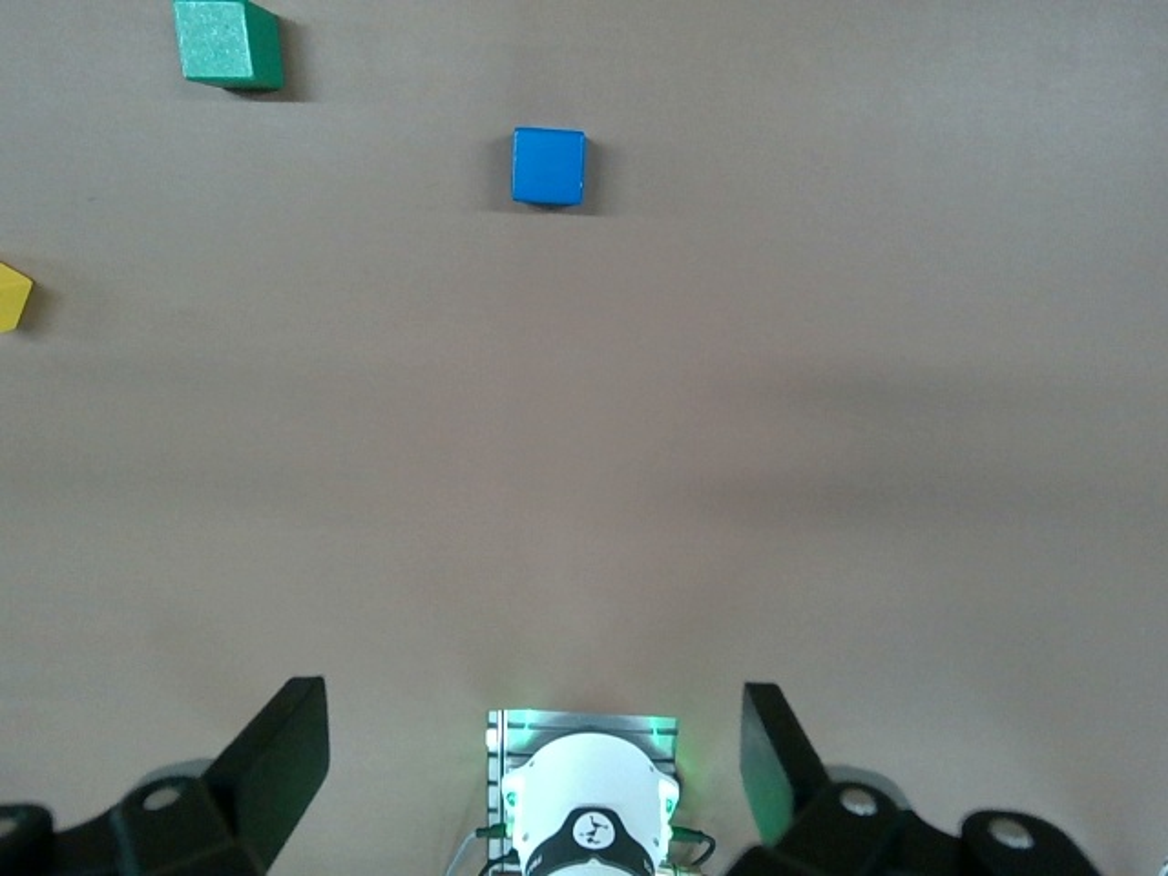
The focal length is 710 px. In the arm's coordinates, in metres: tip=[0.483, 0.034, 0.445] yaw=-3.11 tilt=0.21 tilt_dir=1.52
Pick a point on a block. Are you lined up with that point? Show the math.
Block: at (544, 154)
Going straight down, the gripper lands at: (578, 339)
Offset right in the image ≈ -0.021 m
Offset up in the image ≈ 0.142 m
Image right, in the arm's axes = (cos(yaw), sin(yaw)) = (cos(-3.11), sin(-3.11)) = (-1.000, -0.032)
Image up, in the arm's axes = (-sin(yaw), cos(yaw)) = (0.032, -1.000)
Move = offset right · image right + offset up · image up = -0.021 · (-1.000, -0.032) + 0.142 · (0.032, -1.000) = (0.026, -0.141) m
New position = tip + move = (0.483, 0.034) + (0.026, -0.141) = (0.509, -0.107) m
Distance to move = √(0.026² + (-0.141)²) = 0.143 m
Lined up (within 0.02 m)? 0.143 ≥ 0.02, so no
